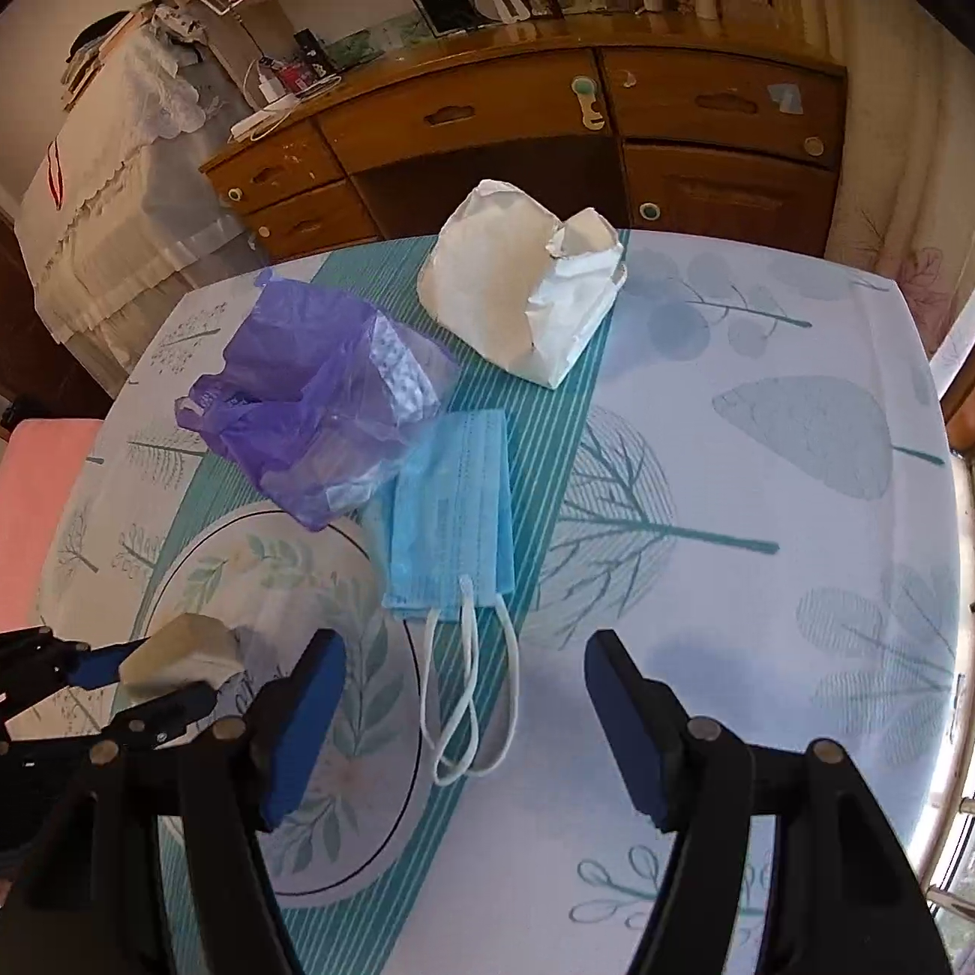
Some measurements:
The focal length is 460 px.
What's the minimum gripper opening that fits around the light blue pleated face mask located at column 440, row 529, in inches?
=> Probably around 1.7 inches.
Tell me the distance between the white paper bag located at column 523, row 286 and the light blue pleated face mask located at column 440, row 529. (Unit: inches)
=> That's roughly 3.9 inches.
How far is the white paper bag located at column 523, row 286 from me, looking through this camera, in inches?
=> 6.4 inches from the camera.
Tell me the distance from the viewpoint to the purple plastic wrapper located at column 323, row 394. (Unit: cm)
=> 16.4 centimeters from the camera.
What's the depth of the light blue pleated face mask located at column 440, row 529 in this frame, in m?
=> Roughly 0.166 meters.
